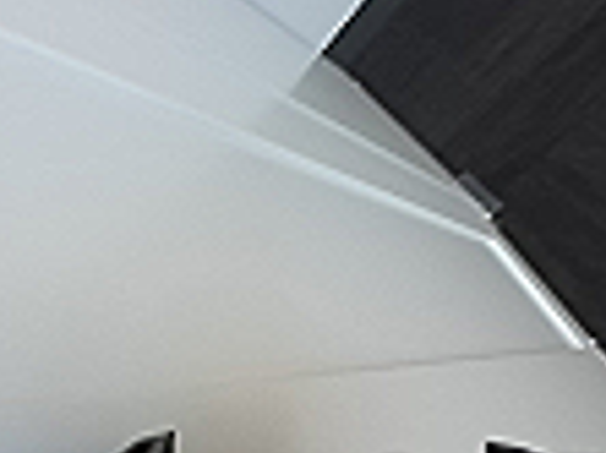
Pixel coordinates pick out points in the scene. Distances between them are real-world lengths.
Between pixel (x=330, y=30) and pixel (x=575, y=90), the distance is 55.0 centimetres.
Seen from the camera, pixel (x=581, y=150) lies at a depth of 91.9 centimetres.
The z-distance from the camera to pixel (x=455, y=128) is 106.3 centimetres.
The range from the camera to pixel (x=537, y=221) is 94.0 centimetres.
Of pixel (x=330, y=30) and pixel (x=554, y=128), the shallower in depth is pixel (x=554, y=128).
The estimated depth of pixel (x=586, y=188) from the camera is 90.4 centimetres.
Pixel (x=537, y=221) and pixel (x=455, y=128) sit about 25.8 centimetres from each other.
